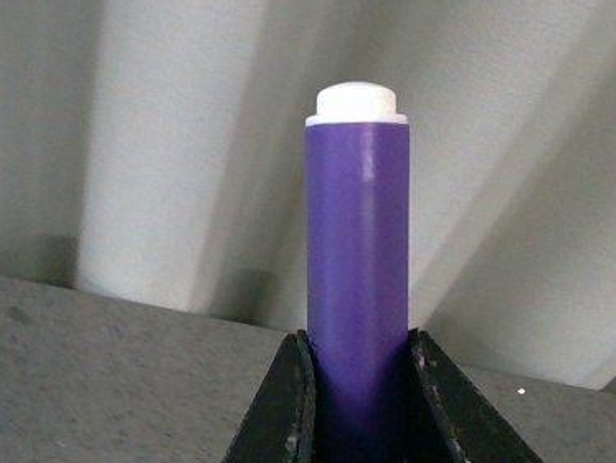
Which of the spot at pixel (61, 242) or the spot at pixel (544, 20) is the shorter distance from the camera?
the spot at pixel (544, 20)
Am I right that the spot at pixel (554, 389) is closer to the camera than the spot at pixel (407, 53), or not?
no
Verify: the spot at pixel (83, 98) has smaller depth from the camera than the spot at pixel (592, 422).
yes
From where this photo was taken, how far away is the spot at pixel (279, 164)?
~14.7 inches
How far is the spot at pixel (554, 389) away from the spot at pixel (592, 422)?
~1.3 inches
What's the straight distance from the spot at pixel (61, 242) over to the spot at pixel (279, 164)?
~5.9 inches
